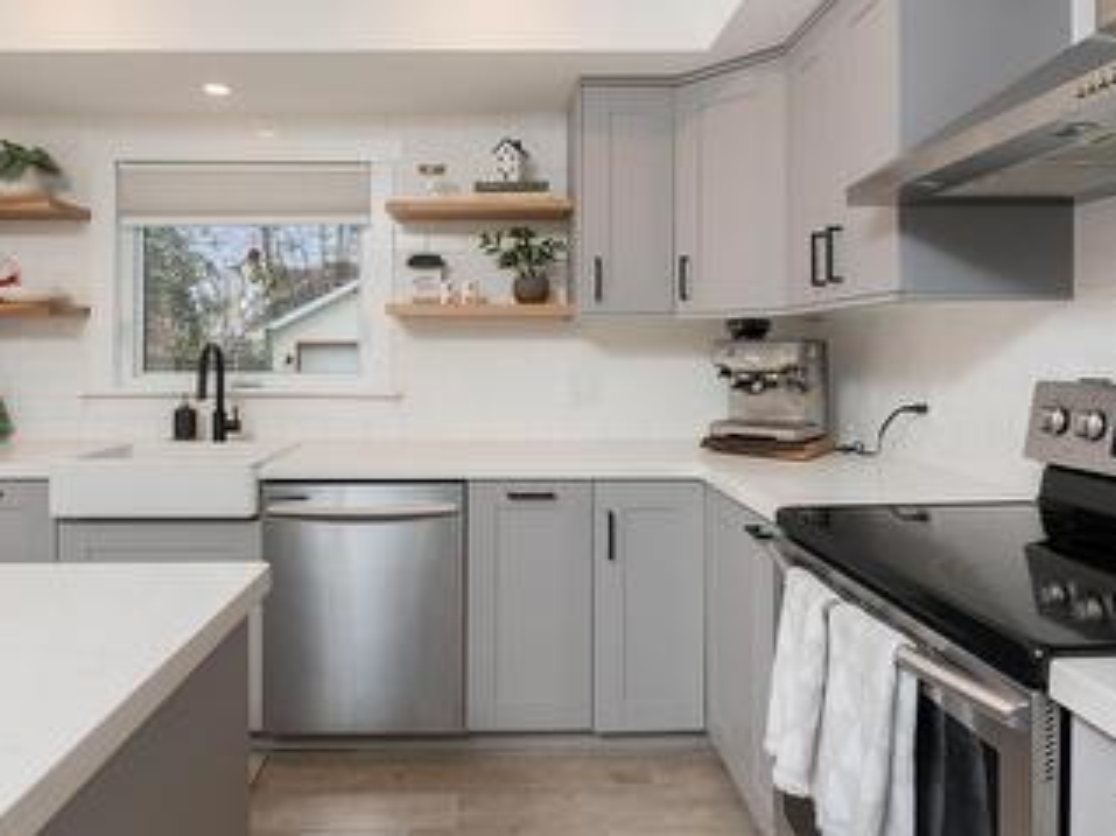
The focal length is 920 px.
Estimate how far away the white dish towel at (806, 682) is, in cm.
152.9
